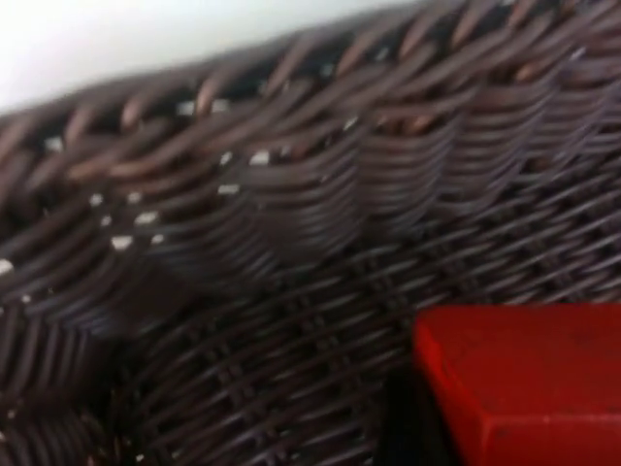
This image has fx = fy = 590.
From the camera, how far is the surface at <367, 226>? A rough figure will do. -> roughly 15 centimeters
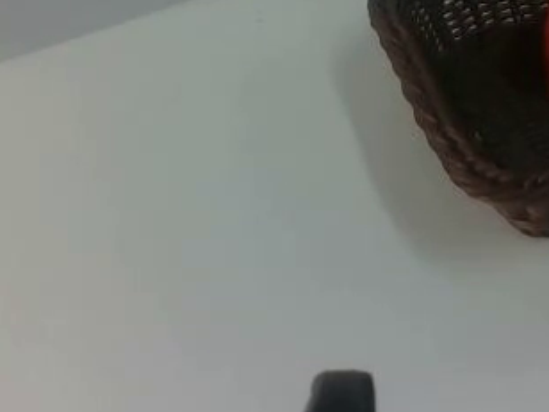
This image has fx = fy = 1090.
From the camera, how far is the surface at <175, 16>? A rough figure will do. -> roughly 72 centimeters
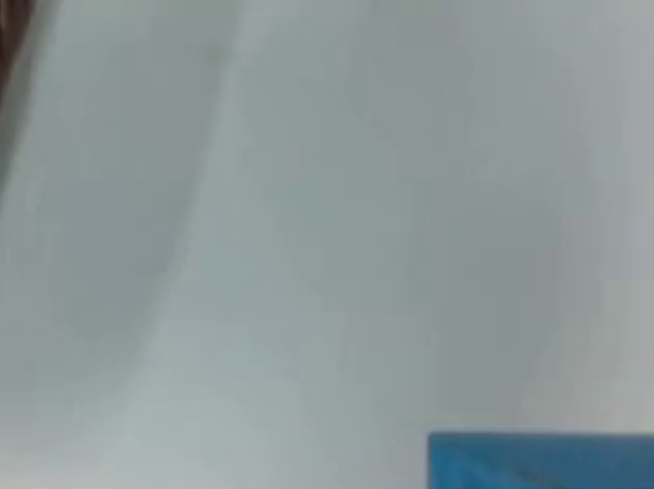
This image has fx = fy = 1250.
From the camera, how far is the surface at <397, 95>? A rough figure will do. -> roughly 36 centimeters
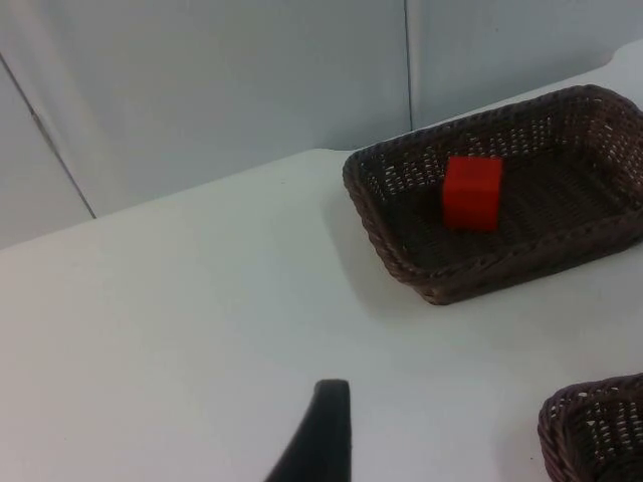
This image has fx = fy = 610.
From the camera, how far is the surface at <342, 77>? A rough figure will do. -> roughly 69 centimeters
